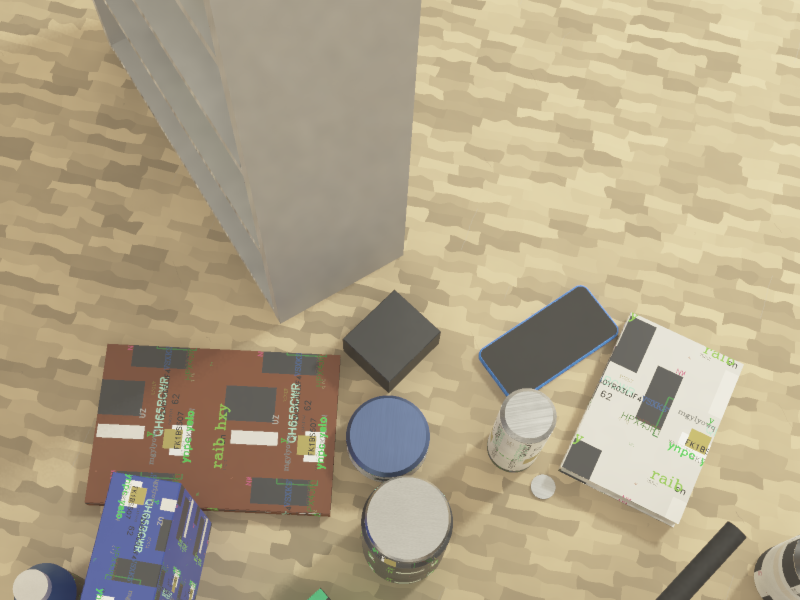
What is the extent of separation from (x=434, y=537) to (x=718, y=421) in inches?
13.91

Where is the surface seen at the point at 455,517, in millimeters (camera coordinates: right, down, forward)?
(56, 221, 1140)

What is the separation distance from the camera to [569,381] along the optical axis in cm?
119.4

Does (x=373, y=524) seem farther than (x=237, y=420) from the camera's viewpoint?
No

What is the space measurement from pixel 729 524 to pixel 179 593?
19.80 inches

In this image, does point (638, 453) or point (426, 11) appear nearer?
point (638, 453)

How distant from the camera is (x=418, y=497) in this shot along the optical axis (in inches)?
39.56

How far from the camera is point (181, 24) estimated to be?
949mm

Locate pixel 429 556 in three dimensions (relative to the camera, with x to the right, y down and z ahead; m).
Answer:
(0.026, 0.226, 0.990)

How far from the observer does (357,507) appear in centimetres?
114.1

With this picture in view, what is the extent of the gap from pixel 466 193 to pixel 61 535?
56.5 cm

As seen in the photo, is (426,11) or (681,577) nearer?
(681,577)

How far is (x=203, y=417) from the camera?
3.797 ft

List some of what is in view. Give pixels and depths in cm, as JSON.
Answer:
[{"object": "jar", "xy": [405, 529], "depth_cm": 99.4}, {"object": "coin", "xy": [543, 486], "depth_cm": 115.1}]

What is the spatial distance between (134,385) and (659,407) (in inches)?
21.47

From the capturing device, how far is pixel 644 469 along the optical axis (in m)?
1.141

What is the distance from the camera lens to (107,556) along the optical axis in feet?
3.018

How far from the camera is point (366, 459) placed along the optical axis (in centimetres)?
112.3
